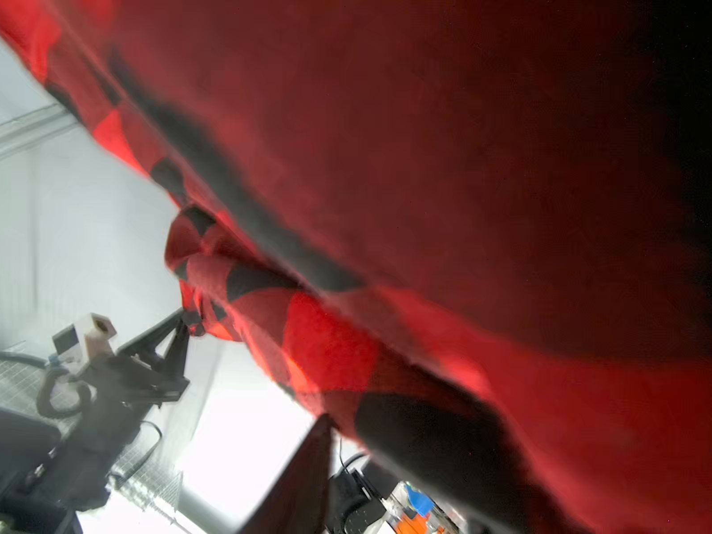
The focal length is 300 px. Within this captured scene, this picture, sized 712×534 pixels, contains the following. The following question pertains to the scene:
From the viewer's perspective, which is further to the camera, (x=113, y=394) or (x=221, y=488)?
(x=221, y=488)

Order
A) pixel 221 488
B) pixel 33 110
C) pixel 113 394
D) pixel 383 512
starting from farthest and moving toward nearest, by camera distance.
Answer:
1. pixel 221 488
2. pixel 33 110
3. pixel 383 512
4. pixel 113 394

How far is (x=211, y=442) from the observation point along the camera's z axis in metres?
0.734

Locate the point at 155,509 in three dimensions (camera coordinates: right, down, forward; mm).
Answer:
(-421, 481, 697)

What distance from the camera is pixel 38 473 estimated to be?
1.149 ft

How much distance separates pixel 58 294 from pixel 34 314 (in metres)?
0.048

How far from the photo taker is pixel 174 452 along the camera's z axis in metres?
0.709

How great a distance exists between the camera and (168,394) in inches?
15.93

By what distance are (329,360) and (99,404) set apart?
15.97 inches

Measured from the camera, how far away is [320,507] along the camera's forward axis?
0.069m

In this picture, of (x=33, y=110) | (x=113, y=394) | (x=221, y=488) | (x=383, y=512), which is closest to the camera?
(x=113, y=394)

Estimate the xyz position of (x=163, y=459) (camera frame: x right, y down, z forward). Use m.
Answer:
(-0.408, 0.386, 0.703)

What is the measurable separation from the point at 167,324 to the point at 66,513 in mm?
203

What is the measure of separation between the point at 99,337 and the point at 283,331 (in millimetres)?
437

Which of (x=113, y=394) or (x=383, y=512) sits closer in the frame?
(x=113, y=394)

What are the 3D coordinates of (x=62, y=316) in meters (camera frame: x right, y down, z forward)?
(-0.556, 0.088, 0.640)

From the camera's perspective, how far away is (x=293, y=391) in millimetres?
108

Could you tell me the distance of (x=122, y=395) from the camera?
374 mm

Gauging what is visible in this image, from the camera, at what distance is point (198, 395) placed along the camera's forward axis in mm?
721

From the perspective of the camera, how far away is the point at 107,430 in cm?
37.4

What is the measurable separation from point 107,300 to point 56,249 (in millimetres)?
118

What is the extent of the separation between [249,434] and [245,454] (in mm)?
43
